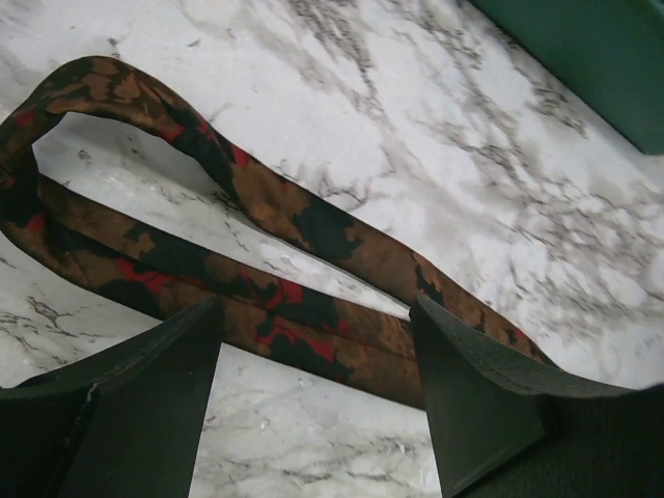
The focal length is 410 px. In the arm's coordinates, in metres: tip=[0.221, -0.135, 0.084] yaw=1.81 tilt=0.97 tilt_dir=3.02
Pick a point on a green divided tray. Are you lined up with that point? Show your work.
Green divided tray: at (600, 46)
Going straight down, the gripper lands at: (261, 291)
Error right in the image ≈ 0.213 m
Error up in the image ≈ 0.158 m
Image right, in the arm's axes = (cos(yaw), sin(yaw)) = (cos(1.81), sin(1.81)) = (-0.237, 0.972)
Image up, in the arm's axes = (-sin(yaw), cos(yaw)) = (-0.972, -0.237)
Move = error right × image right + error up × image up = 0.213 × (-0.237, 0.972) + 0.158 × (-0.972, -0.237) = (-0.204, 0.170) m
Target = tip + move = (0.221, -0.135) + (-0.204, 0.170) = (0.017, 0.035) m
Length of the move = √((-0.204)² + 0.170²) = 0.266 m
Lined up (within 0.02 m)? 0.266 ≥ 0.02, so no
